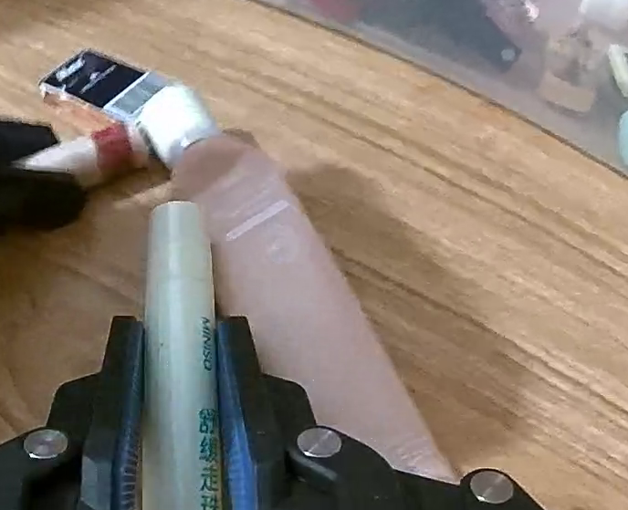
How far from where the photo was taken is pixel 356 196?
0.17 meters

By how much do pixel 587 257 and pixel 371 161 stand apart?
81mm

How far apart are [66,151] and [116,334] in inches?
2.71

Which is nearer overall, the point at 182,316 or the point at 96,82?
the point at 182,316

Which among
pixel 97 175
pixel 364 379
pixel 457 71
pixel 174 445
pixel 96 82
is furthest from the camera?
pixel 457 71

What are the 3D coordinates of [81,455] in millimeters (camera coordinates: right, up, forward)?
(-33, -31, 75)

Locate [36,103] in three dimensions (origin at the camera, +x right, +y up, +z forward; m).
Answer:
(-0.100, 0.055, 0.183)

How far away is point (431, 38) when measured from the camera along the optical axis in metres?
0.21

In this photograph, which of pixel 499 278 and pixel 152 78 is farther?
pixel 152 78

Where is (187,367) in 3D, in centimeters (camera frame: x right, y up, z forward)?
(-2.5, -2.3, 11.1)

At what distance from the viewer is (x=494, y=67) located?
0.20 meters

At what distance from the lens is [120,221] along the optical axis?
0.515 ft

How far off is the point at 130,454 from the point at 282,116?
139 mm

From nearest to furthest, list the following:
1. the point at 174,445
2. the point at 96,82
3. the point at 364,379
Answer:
the point at 174,445 → the point at 364,379 → the point at 96,82

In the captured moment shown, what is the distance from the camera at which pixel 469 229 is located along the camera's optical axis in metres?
0.17

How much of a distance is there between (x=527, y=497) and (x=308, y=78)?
17.1cm

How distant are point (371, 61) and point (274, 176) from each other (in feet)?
0.31

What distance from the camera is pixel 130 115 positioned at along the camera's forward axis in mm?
173

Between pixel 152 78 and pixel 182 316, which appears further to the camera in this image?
pixel 152 78

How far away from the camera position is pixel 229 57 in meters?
0.21

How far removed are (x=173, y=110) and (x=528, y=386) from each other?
0.13 meters

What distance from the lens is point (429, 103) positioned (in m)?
0.21

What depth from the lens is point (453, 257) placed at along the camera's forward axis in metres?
0.17
